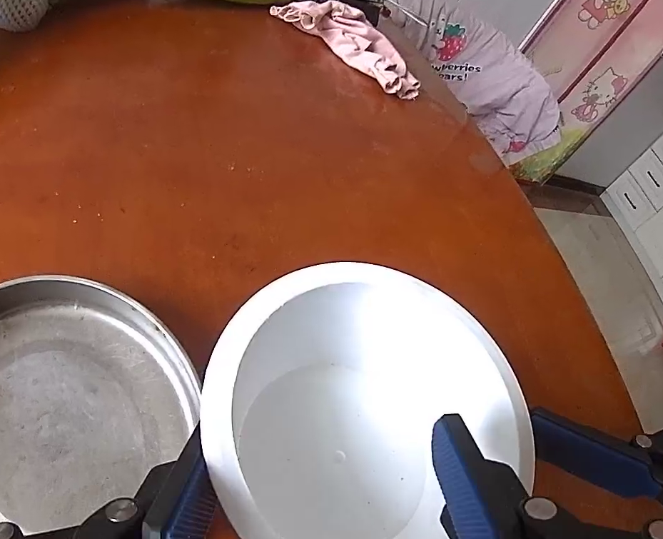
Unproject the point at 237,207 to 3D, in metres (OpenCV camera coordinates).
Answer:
(-0.058, -0.039, 0.263)

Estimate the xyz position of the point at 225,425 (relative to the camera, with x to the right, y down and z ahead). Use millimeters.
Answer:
(-26, 37, 99)

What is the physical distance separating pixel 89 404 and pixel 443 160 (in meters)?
0.35

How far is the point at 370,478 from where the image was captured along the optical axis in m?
0.14

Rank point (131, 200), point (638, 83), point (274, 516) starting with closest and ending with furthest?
point (274, 516), point (131, 200), point (638, 83)

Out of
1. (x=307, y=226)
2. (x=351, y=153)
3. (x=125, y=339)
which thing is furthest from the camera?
(x=351, y=153)

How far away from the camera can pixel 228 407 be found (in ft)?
0.33

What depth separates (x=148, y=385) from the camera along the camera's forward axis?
0.578 ft

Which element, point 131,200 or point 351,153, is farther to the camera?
point 351,153

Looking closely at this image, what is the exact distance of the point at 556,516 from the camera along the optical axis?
0.07 meters

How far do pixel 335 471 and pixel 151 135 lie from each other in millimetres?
244

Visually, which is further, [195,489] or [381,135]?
[381,135]

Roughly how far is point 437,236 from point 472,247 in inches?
1.36

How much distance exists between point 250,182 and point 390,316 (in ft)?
0.55

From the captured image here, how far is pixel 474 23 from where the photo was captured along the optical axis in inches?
39.49

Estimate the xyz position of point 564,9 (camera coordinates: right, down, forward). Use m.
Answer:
(0.829, -0.966, 1.223)

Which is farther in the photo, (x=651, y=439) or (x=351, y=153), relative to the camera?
(x=351, y=153)

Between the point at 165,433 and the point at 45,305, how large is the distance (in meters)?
0.08

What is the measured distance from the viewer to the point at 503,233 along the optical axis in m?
0.37

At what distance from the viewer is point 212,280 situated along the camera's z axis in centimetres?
22.7

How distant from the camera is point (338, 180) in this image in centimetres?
31.6

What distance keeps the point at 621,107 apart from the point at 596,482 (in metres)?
2.45

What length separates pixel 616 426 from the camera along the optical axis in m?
0.29
